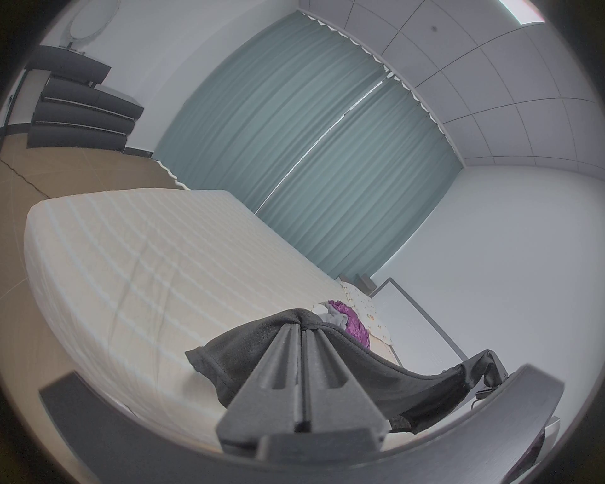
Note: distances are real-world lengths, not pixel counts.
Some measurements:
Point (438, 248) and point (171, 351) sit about 7.1 feet from each other.
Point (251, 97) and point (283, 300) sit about 6.8 feet from each other.
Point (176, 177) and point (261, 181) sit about 3.7 feet from each other.
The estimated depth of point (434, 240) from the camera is 5.1 feet.
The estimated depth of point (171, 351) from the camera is 0.8 feet.
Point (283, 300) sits 2.4 feet from the camera.
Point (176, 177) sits 5.4 feet from the camera.
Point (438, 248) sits 4.8 feet from the camera.
